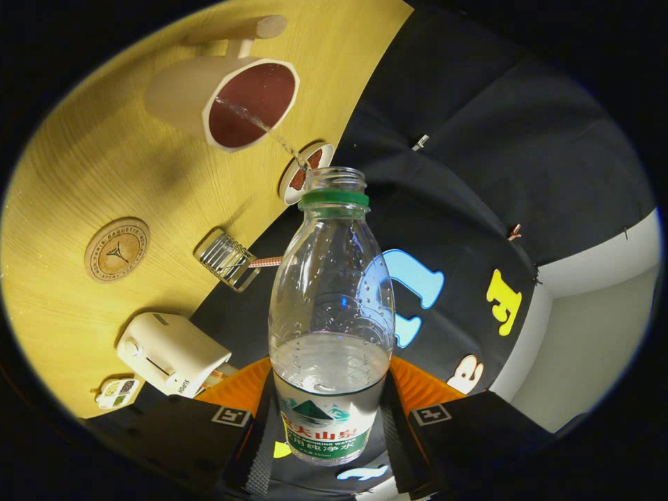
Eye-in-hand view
distance from the spot at pixel (401, 295) to the bottle at (330, 307) is roughly 732 millimetres
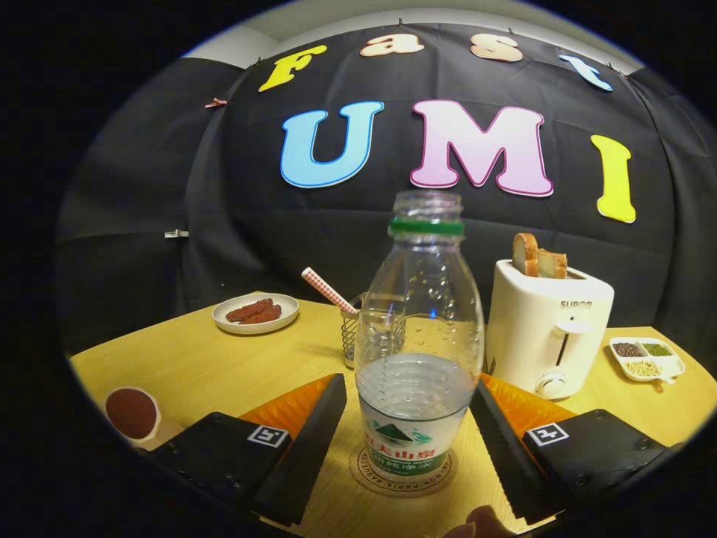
distance from the plate at (237, 326) to the bottle at (417, 351) is roughly 436 millimetres
